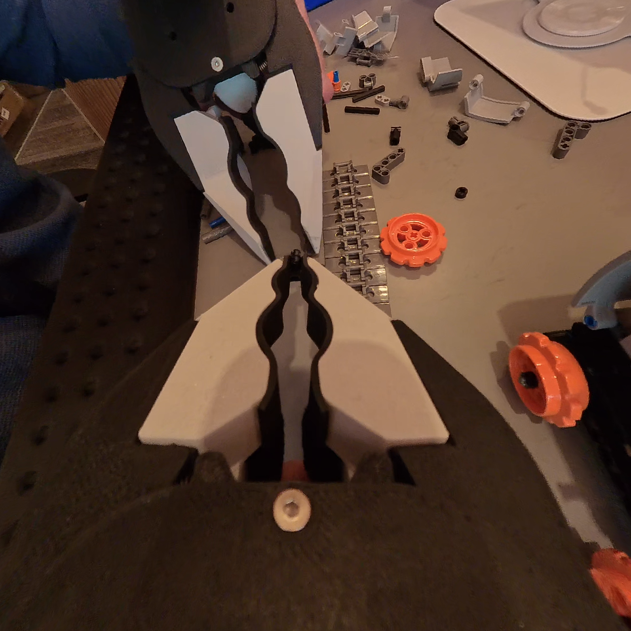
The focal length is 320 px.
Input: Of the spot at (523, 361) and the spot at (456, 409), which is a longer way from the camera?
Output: The spot at (523, 361)
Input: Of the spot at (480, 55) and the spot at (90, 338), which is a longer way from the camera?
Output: The spot at (480, 55)
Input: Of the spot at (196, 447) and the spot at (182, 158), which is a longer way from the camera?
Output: The spot at (182, 158)
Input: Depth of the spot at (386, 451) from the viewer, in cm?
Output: About 6.6 cm
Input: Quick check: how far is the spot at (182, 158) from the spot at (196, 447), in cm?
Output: About 16.7 cm
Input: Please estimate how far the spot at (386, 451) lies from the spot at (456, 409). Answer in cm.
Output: About 2.0 cm
